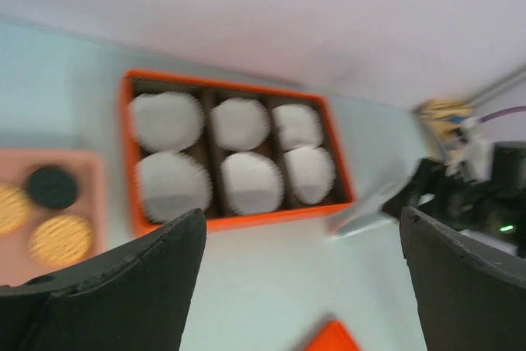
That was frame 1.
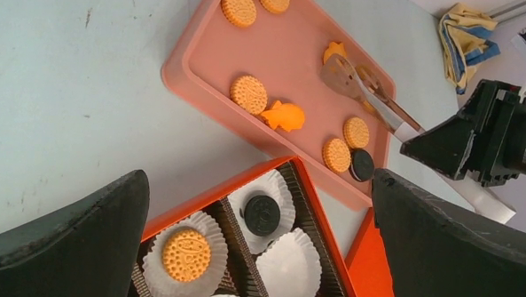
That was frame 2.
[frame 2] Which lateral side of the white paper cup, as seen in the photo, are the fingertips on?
right
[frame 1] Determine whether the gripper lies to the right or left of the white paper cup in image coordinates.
right
